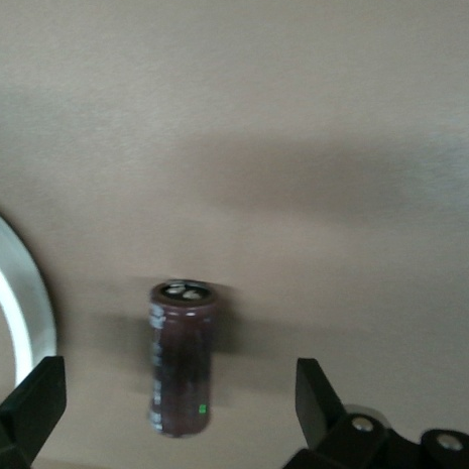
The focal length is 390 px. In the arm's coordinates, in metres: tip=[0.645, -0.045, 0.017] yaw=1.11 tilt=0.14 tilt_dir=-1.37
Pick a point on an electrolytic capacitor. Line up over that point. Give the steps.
Electrolytic capacitor: pixel (180, 359)
Where the gripper would land: (180, 379)
Error right in the picture ≈ 0.000 m
Error up in the picture ≈ 0.010 m
Picture right, in the arm's axes = (cos(yaw), sin(yaw)) = (cos(1.11), sin(1.11)) = (0.445, 0.896)
Picture up, in the arm's axes = (-sin(yaw), cos(yaw)) = (-0.896, 0.445)
Move = error right × picture right + error up × picture up = 0.000 × (0.445, 0.896) + 0.010 × (-0.896, 0.445) = (-0.009, 0.004) m
New position = tip + move = (0.645, -0.045) + (-0.009, 0.004) = (0.636, -0.041) m
Length of the move = √((-0.009)² + 0.004²) = 0.010 m
Already lined up (within 0.02 m)? 0.010 < 0.02, so yes
